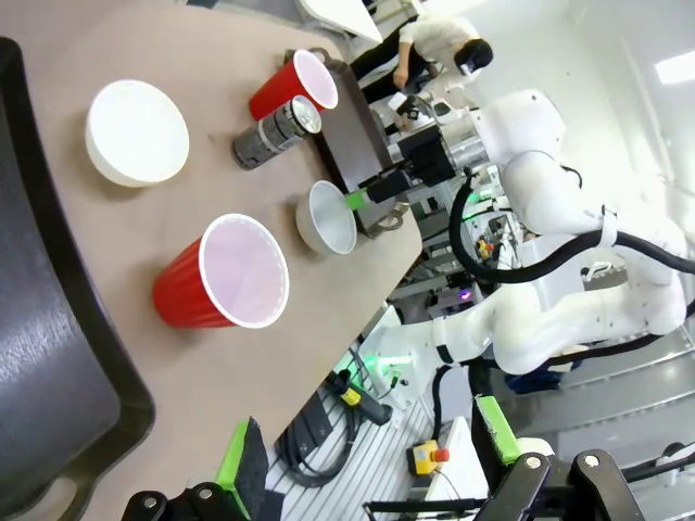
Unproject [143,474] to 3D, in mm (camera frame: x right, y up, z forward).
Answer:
(-179, -189, 297)

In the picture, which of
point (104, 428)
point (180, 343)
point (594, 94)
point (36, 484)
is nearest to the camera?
point (36, 484)

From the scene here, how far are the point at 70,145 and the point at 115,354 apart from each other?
20.4 cm

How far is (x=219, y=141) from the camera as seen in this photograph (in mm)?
503

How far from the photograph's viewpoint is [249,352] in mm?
464

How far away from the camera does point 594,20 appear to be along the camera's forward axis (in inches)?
99.60

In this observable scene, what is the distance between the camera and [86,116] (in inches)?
12.87

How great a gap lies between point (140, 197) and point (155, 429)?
23.8cm

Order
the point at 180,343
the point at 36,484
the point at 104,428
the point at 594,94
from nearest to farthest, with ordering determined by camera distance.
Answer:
the point at 36,484
the point at 104,428
the point at 180,343
the point at 594,94

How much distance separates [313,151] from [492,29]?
10.779 ft

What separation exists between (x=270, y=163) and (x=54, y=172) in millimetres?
339

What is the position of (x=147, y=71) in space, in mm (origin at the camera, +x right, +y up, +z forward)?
(-243, 251, 415)

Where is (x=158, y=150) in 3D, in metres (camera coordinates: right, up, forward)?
(-0.183, 0.120, 0.358)

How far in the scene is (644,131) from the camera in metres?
2.756

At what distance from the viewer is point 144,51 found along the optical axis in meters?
0.416

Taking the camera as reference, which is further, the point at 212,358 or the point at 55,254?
the point at 212,358

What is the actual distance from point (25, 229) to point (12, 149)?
0.247 feet

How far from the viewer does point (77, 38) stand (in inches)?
12.64

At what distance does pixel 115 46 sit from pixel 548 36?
376.9cm

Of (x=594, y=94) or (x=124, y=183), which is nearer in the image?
(x=124, y=183)

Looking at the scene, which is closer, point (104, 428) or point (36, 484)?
point (36, 484)

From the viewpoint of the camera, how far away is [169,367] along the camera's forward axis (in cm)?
36.7

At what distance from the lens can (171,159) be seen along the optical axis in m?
0.367
